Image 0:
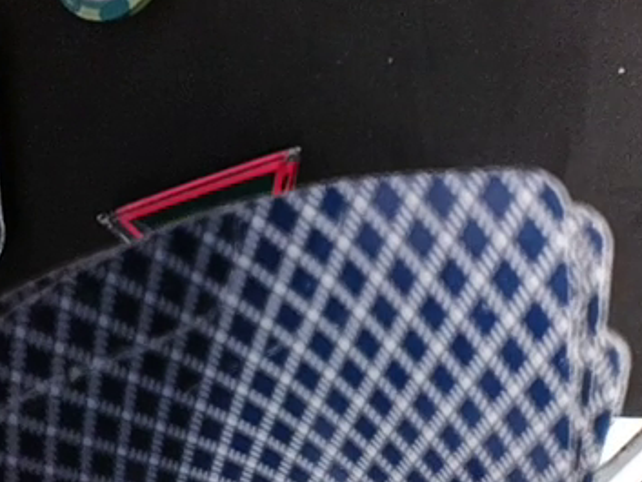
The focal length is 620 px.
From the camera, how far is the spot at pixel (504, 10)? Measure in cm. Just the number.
15.5
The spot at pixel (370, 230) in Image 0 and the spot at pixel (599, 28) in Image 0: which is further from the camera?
spot at pixel (599, 28) in Image 0
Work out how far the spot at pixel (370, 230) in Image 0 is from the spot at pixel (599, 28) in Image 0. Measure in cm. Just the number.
13.8
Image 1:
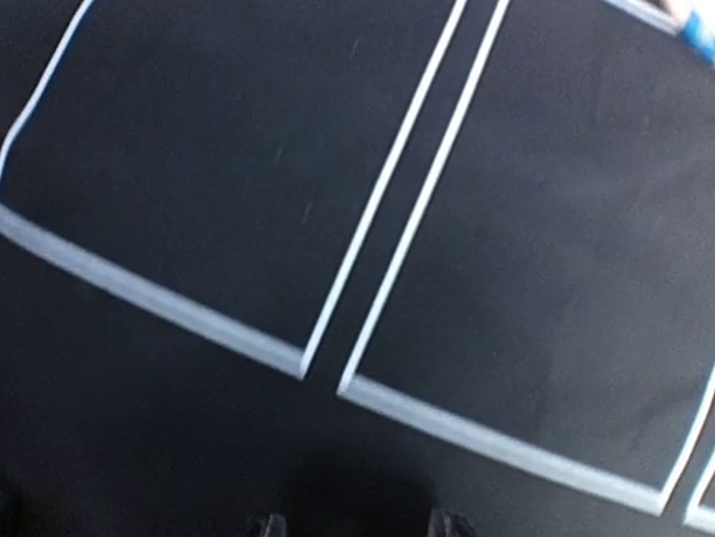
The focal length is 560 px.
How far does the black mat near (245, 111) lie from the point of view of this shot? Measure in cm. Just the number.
10.0
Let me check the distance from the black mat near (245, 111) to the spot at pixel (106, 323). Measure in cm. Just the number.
4.7
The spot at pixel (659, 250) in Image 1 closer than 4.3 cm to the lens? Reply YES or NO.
NO
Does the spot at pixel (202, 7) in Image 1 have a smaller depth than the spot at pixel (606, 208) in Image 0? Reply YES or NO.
YES
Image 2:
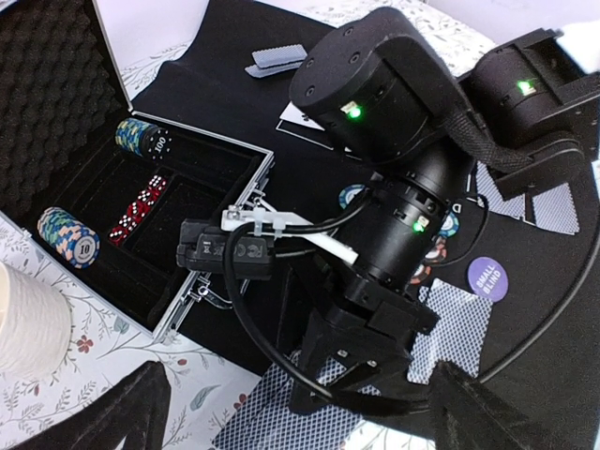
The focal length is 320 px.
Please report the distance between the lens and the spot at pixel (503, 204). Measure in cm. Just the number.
30.8
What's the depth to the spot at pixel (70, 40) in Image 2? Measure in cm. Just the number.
22.5
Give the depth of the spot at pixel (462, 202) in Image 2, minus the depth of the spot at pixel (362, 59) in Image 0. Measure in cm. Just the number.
14.7
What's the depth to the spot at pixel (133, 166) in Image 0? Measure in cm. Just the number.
19.0
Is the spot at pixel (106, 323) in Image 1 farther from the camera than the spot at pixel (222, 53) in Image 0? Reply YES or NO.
NO
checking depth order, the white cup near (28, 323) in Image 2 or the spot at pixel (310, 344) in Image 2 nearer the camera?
spot at pixel (310, 344) in Image 2
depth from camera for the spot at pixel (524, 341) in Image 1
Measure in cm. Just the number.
9.7
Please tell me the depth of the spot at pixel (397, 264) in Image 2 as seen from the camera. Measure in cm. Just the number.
16.2
